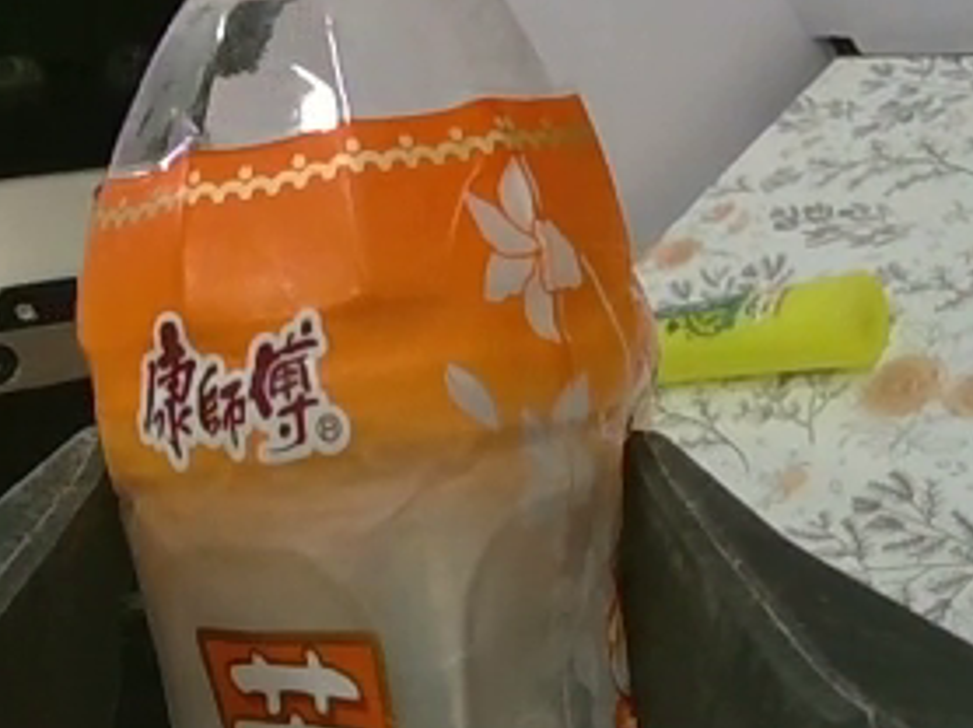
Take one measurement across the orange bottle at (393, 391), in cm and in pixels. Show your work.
Physical size ≈ 5.2 cm
Opposite edges: (98, 402), (644, 382)
Size in the image = √((644 − 98)² + (402 − 382)²) = 546 px
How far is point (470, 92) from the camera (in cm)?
12.5
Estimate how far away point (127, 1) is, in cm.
19.8
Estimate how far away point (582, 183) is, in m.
0.130
